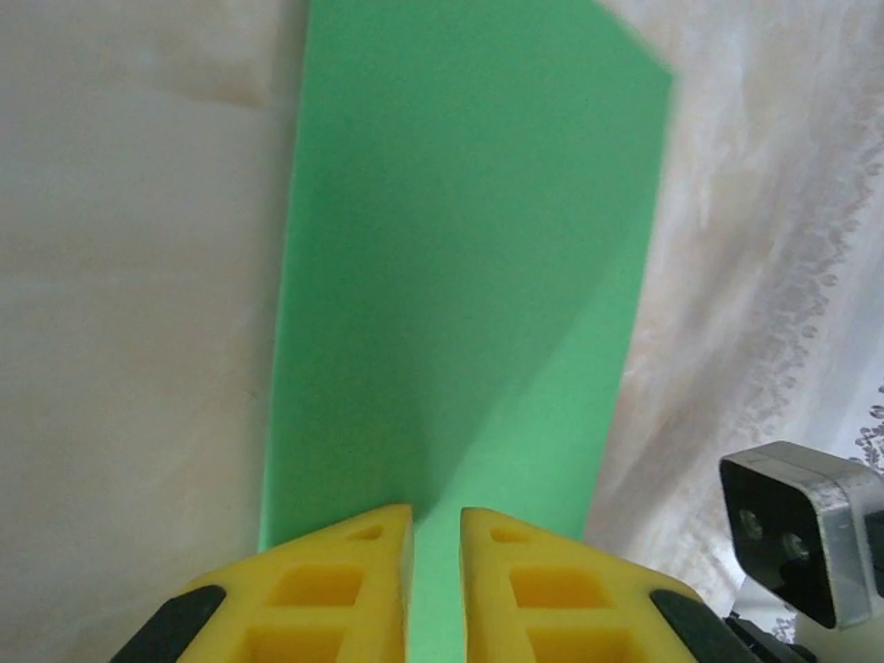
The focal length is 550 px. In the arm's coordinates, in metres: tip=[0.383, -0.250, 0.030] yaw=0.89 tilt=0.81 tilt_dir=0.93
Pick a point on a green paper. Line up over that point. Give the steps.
Green paper: at (479, 138)
Going straight down, the gripper lands at: (395, 504)
Gap right in the picture ≈ 0.022 m
Gap up in the picture ≈ 0.063 m
Picture right, in the arm's axes = (cos(yaw), sin(yaw)) = (cos(0.89), sin(0.89)) = (0.629, 0.777)
Picture up, in the arm's axes = (-sin(yaw), cos(yaw)) = (-0.777, 0.629)
Move = gap right × picture right + gap up × picture up = 0.022 × (0.629, 0.777) + 0.063 × (-0.777, 0.629) = (-0.035, 0.057) m
New position = tip + move = (0.383, -0.250) + (-0.035, 0.057) = (0.348, -0.193) m
Length of the move = √((-0.035)² + 0.057²) = 0.067 m
Lined up to begin with (within 0.02 m)? 0.067 ≥ 0.02, so no
